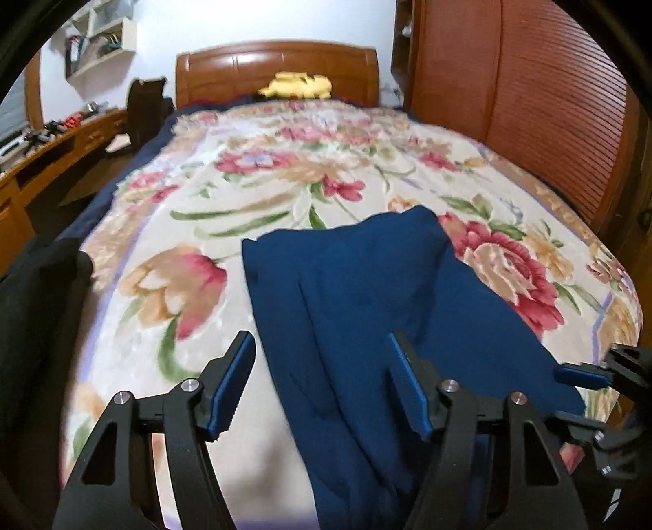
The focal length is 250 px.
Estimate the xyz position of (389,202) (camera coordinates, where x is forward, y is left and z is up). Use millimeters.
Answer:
(419, -124, 127)

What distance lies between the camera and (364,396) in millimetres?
140

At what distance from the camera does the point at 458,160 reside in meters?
0.66

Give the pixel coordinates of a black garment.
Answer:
[37,310]

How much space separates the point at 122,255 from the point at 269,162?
15.14 inches

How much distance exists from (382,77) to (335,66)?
1.362 feet

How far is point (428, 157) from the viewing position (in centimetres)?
64.1

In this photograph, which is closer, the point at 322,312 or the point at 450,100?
the point at 322,312

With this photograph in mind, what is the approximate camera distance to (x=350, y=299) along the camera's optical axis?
19.2 cm

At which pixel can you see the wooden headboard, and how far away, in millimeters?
[277,67], 1214 millimeters

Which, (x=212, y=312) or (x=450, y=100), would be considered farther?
(x=450, y=100)

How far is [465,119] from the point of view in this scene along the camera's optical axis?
3.065 feet

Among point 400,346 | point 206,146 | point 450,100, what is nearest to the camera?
point 400,346

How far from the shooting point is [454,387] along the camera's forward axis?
7.1 centimetres

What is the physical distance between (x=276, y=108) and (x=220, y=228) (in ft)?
3.78

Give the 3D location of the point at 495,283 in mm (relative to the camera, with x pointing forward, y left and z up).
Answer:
(285, -242, -13)

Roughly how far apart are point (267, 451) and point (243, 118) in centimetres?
129.8

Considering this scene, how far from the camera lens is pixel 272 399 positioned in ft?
0.57

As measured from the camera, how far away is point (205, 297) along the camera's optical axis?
24.5 centimetres

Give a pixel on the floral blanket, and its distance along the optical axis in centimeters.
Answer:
(261, 192), 41.8 centimeters
